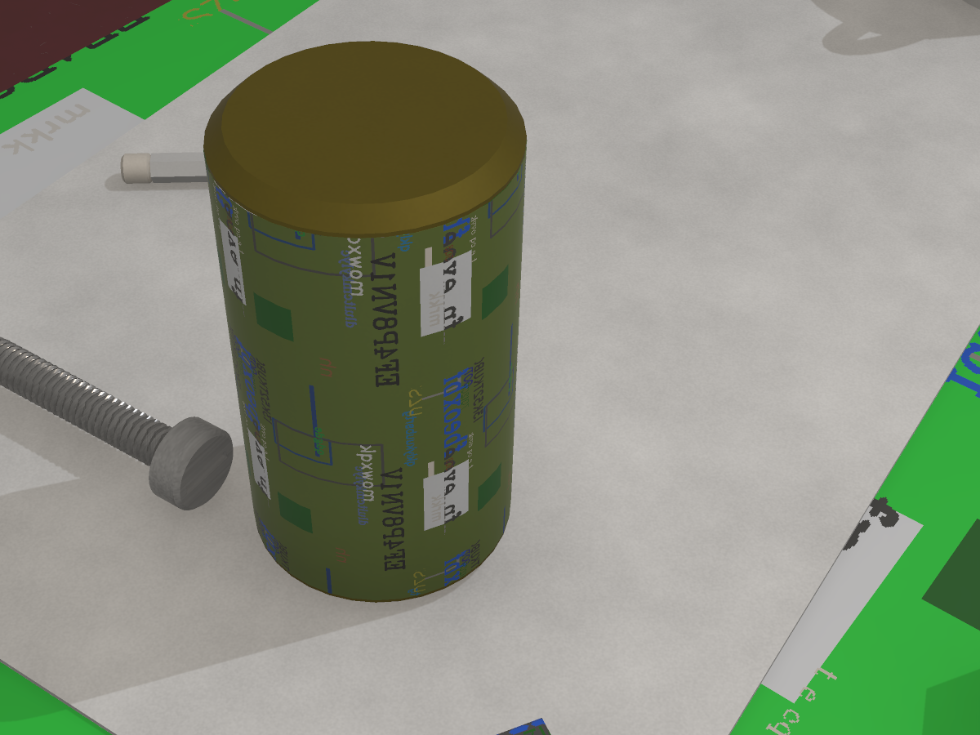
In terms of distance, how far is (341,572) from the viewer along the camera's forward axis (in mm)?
352

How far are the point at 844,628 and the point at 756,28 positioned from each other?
0.278m

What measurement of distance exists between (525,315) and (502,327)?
0.401 feet

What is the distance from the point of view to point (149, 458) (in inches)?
14.97

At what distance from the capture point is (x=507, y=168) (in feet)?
0.962

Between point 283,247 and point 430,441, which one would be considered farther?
point 430,441

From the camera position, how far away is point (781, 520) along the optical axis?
0.385m

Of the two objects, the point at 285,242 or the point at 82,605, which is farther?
the point at 82,605

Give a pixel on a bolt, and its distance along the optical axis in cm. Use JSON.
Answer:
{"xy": [169, 452], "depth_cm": 37.0}

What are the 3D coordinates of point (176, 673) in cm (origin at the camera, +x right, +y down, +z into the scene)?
(-7.4, 7.2, 34.7)

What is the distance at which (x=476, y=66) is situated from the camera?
53.8cm

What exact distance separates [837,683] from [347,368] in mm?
142

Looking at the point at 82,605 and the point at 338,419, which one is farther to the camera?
the point at 82,605

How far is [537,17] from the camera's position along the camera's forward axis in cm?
56.4

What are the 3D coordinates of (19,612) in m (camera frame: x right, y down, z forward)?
(-0.114, 0.059, 0.359)

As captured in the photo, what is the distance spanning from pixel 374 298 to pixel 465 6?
0.306 m

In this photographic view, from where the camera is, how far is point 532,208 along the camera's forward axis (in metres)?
0.478

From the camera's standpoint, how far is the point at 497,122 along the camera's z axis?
30.0cm
